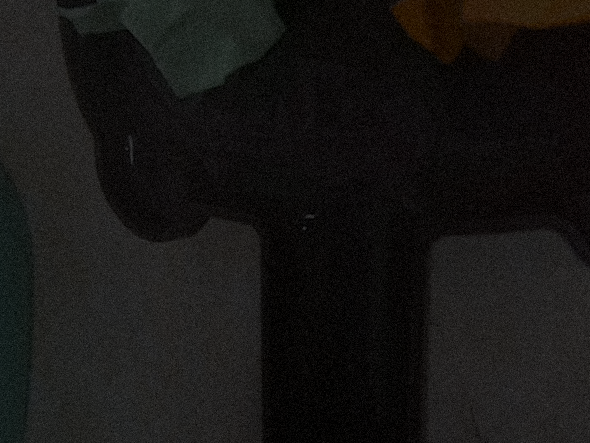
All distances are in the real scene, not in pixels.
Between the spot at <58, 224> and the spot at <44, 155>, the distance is 2.6 cm.
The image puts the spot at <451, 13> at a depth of 7.9 cm.
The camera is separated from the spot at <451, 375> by 14.6 cm.
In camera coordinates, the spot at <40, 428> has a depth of 27.0 cm.
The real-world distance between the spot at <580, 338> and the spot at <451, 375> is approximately 3.4 cm.
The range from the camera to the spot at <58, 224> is 23.8 cm.
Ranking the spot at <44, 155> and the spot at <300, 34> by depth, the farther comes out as the spot at <44, 155>.
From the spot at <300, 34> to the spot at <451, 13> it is 3.0 cm.
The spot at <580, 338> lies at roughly 12.6 cm from the camera.
